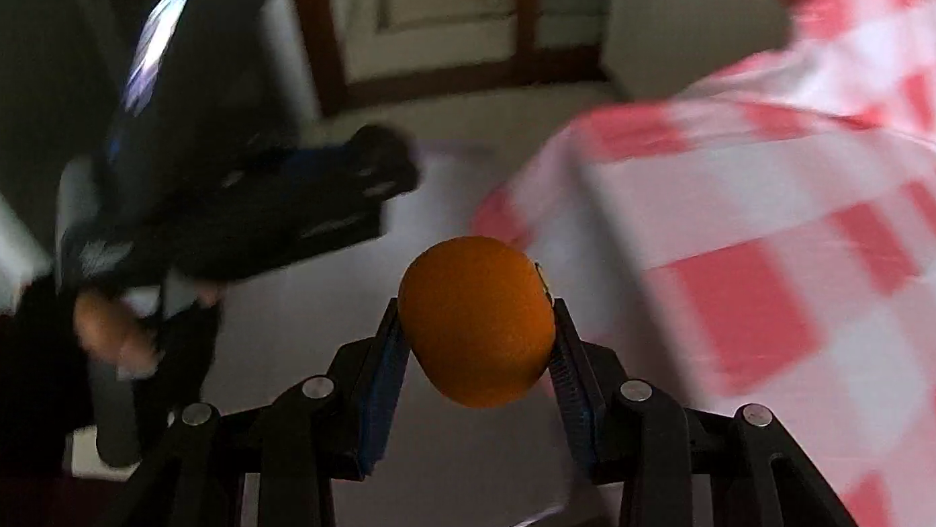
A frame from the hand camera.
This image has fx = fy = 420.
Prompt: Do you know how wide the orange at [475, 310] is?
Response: 3.8 centimeters

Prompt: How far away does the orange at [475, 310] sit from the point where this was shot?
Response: 10.0 centimeters

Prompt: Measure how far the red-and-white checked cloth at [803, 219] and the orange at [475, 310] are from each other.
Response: 17.1 centimeters

